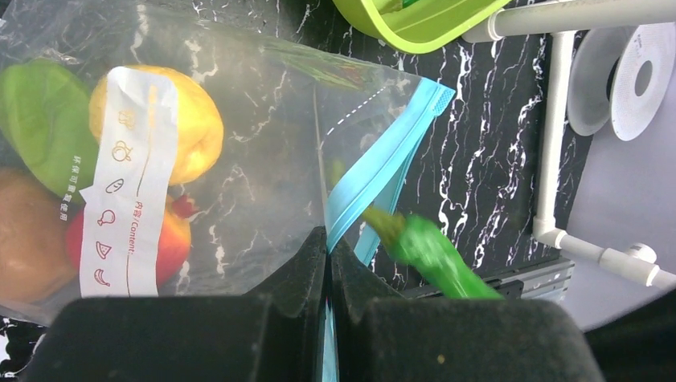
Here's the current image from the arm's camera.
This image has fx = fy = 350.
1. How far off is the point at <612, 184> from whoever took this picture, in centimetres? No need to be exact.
Looks like 69 cm.
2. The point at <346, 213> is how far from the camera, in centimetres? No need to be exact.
I'd say 12 cm.
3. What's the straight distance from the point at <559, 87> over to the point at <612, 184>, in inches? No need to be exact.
Approximately 12 in.
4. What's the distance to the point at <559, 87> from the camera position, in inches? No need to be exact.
It's about 20 in away.
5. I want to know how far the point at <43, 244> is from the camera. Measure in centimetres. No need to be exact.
That's 21 cm.
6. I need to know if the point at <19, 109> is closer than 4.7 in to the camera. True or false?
false
